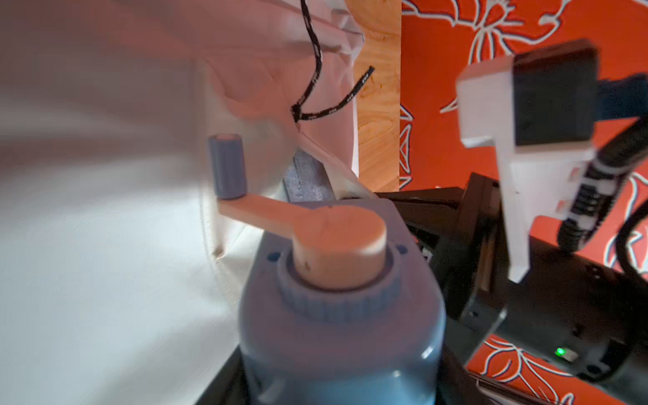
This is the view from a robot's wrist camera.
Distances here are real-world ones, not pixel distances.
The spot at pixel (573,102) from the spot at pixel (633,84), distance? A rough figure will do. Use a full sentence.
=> The distance from the spot at pixel (573,102) to the spot at pixel (633,84) is 2cm.
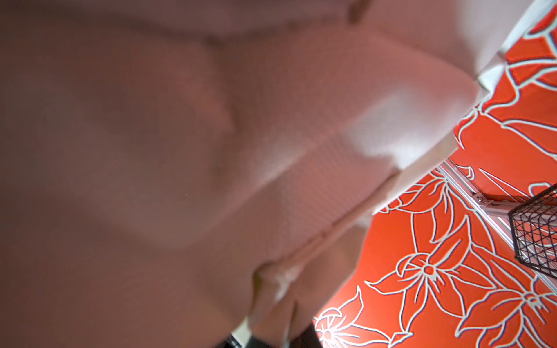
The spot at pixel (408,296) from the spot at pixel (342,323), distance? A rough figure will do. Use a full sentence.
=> The distance from the spot at pixel (408,296) to the spot at pixel (342,323) is 24cm.
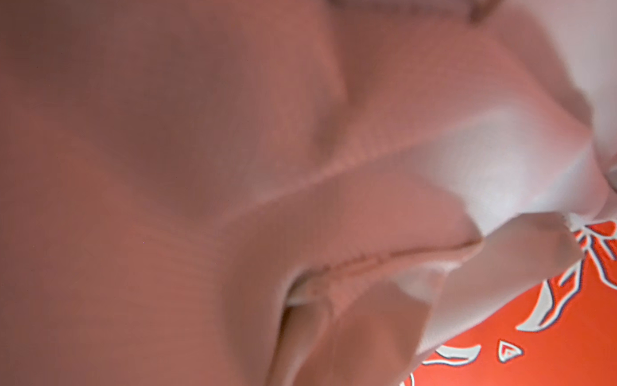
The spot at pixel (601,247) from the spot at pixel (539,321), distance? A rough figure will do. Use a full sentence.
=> The distance from the spot at pixel (601,247) to the spot at pixel (539,321) is 16cm.
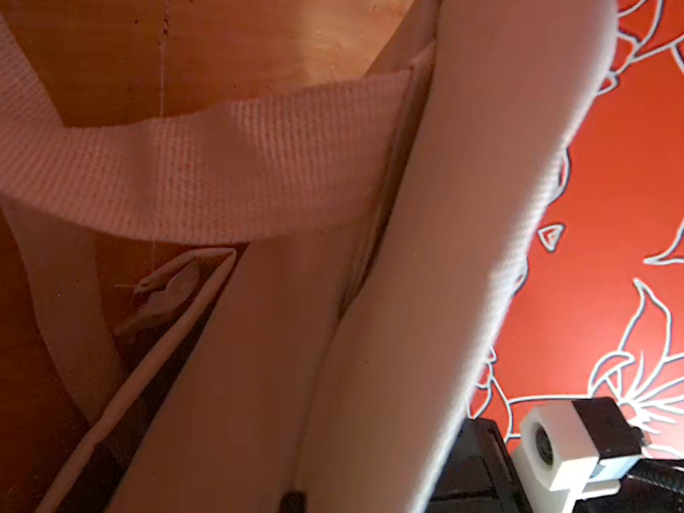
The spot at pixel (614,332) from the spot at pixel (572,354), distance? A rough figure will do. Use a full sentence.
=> The distance from the spot at pixel (614,332) to the spot at pixel (572,354) is 7cm.
